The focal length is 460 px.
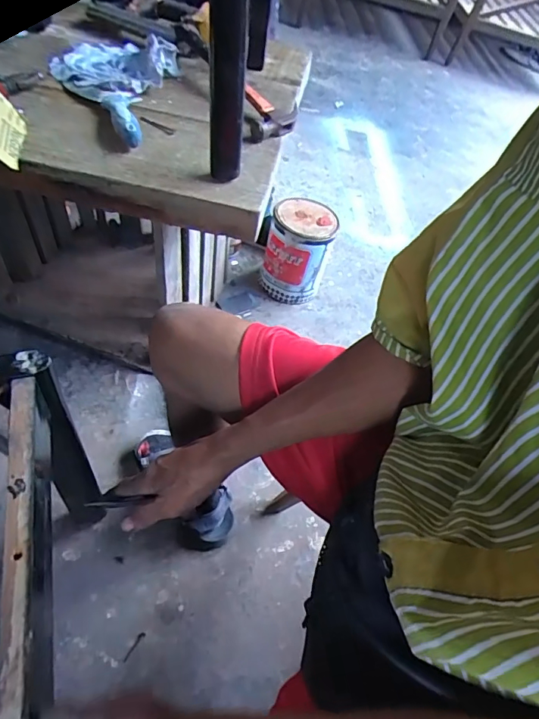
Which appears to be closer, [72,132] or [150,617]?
[72,132]

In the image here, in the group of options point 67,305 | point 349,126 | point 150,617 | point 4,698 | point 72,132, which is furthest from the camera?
point 349,126

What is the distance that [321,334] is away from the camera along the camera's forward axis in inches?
45.25

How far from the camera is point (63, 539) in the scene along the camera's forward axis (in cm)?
77.9

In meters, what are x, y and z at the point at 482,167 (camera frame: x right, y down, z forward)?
(1.091, -0.982, 2.364)

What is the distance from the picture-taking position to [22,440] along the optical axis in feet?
1.380

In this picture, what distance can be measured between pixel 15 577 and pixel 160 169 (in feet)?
1.548

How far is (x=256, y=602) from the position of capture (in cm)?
76.8

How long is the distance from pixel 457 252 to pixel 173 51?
64.2 centimetres

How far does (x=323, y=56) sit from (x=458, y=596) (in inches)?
102.10

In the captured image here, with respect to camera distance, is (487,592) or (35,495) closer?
(487,592)

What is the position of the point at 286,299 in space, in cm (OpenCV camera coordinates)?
(4.4, -15.7, 120.5)

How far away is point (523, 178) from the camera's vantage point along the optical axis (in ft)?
0.750

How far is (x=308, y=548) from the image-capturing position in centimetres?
82.7

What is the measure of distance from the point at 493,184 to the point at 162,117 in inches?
21.47

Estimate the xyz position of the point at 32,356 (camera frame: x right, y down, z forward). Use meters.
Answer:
(-0.240, -0.003, 0.469)

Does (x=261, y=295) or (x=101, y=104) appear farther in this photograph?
(x=261, y=295)

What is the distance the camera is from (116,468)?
2.863 ft

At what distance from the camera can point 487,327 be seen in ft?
0.835

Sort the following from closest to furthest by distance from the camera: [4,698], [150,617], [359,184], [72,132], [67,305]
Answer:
[4,698], [72,132], [150,617], [67,305], [359,184]

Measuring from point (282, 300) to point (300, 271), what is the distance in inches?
4.31

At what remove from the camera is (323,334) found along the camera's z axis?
1.150 metres

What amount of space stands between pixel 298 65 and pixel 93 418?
759mm
